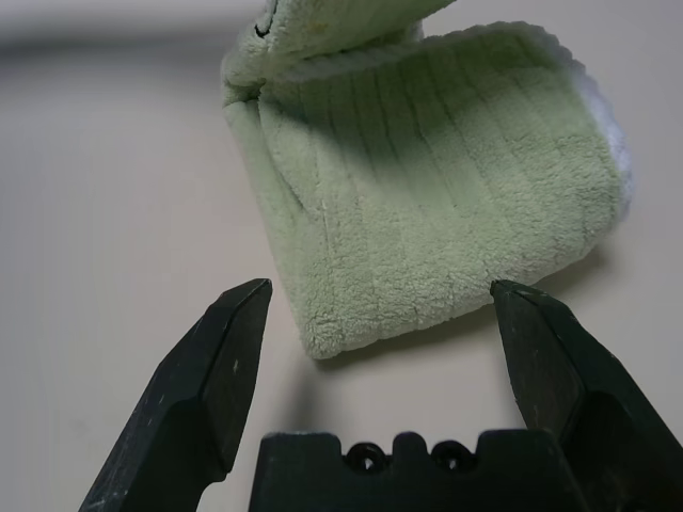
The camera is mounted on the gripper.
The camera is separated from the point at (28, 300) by 15.3 cm.
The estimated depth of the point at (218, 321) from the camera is 9.3 cm.
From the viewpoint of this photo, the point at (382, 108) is 15.5 cm away.
